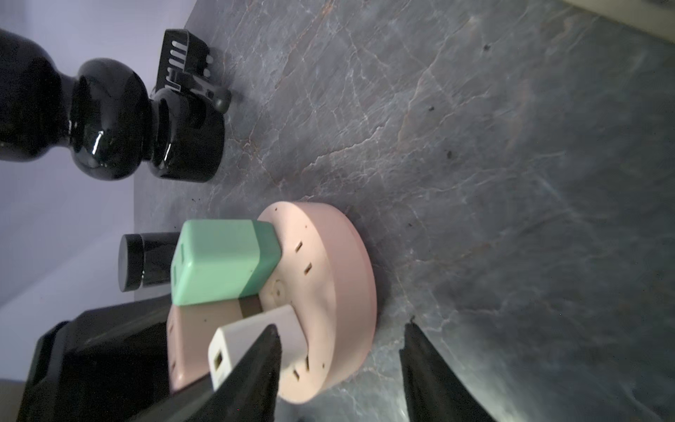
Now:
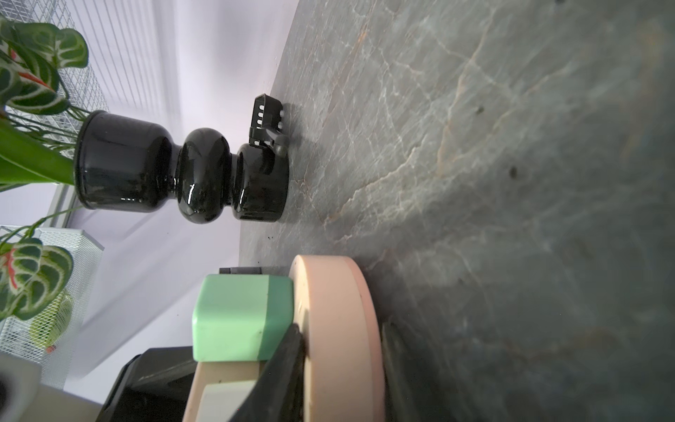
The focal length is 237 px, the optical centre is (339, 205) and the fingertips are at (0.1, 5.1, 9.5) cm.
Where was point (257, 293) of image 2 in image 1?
[245, 236]
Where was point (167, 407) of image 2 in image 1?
[123, 364]
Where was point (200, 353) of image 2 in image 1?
[184, 296]
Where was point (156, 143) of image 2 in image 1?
[34, 68]
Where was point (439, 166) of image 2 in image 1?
[399, 144]
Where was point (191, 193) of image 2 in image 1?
[98, 142]
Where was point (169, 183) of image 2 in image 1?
[61, 126]
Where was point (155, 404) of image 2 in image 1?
[108, 364]
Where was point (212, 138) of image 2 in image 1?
[122, 76]
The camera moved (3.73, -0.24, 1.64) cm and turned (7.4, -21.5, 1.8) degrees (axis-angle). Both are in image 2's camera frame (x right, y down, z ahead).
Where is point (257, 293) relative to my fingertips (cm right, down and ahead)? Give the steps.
Match in image 1: (245, 236)
Lens distortion: small
Corrected for the turn = (245, 236) rotated by (-7.4, 21.5, -1.8) degrees = (339, 266)
Disparity in x = 339 - 257 = 82 px
Pixels from centre = 339 - 339 = 0 px
Depth = (focal length · move right - pixels from centre · move ahead) / disparity = (237 · 3.73 - 0 · 1.64) / 82 = (884.01 - 0) / 82 = 884.01 / 82 = 10.8 cm
Right of the camera ≈ -3.7 cm
Down from the camera ≈ 3.8 cm
Offset = (right, down, depth) - fingertips = (-3.7, 3.8, 10.8) - (0.1, 5.1, 9.5) = (-3.8, -1.3, 1.3) cm
Would the fingertips close on that exact spot? no
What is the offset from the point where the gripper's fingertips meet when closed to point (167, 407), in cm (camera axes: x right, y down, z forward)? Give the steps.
Match in image 1: (123, 364)
Lens distortion: small
Corrected for the turn = (123, 364) rotated by (-7.4, 21.5, -1.8) degrees = (242, 375)
Disparity in x = 242 - 167 = 75 px
Pixels from centre = 242 - 339 = -97 px
Depth = (focal length · move right - pixels from centre · move ahead) / disparity = (237 · 3.73 - (-97) · 1.64) / 75 = (884.01 - (-159.08)) / 75 = 1043.09 / 75 = 13.9 cm
Right of the camera ≈ -10.1 cm
Down from the camera ≈ 11.1 cm
Offset = (right, down, depth) - fingertips = (-10.1, 11.1, 13.9) - (0.1, 5.1, 9.5) = (-10.2, 6.0, 4.4) cm
Would the fingertips close on that exact spot? no
